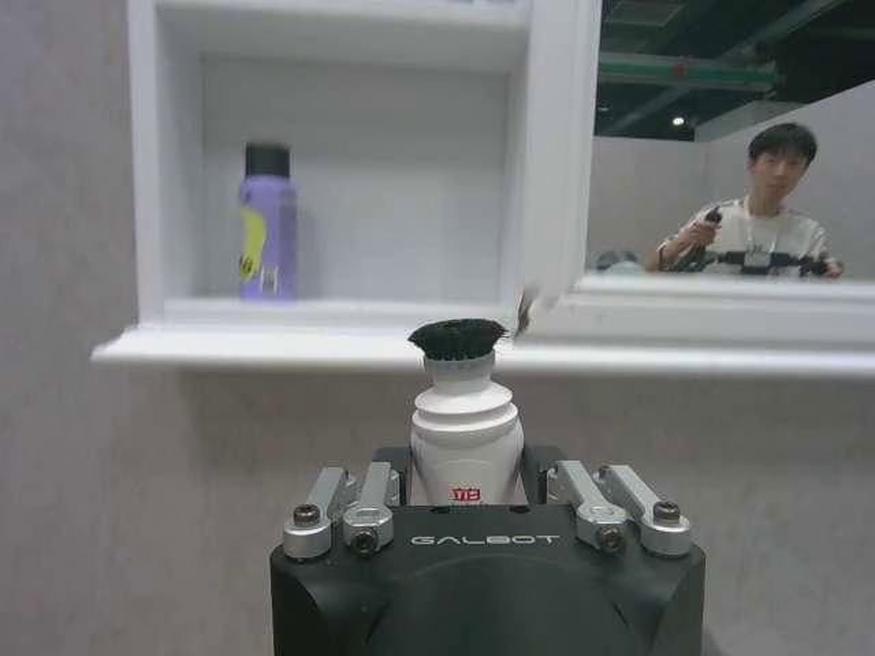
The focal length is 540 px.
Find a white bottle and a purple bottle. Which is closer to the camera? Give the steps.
White bottle: pixel (466, 438), depth ≈ 19.7 cm
Purple bottle: pixel (268, 197), depth ≈ 40.4 cm
Depths: 19.7 < 40.4
Closer to the camera: white bottle
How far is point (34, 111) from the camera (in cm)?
45.6
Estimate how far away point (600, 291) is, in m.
0.392
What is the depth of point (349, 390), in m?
0.501
